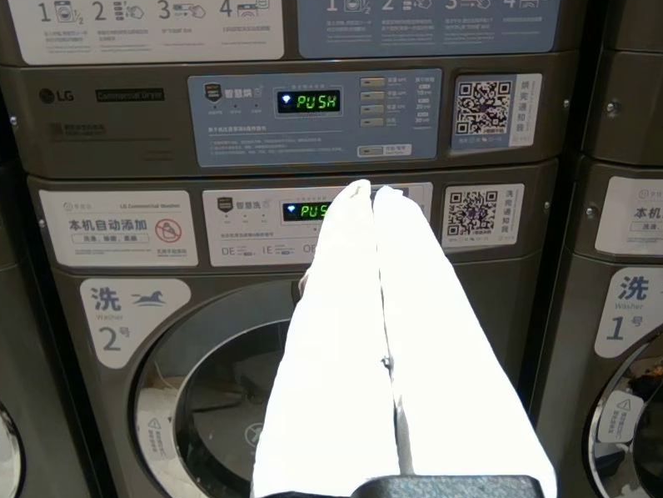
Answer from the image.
Q: The point at (601, 123) is how far from the camera? Report lengths in mm.
A: 666 mm.
Q: The dryer control panel at pixel (312, 118) is how far from the camera? Report lengths in mm.
A: 620 mm.
Q: The point at (575, 34) is how far from the camera? Report lengths in mm.
A: 622 mm.
Q: The round washer door at pixel (221, 400) is how far from the camera? Report lengths in mm.
A: 842 mm.
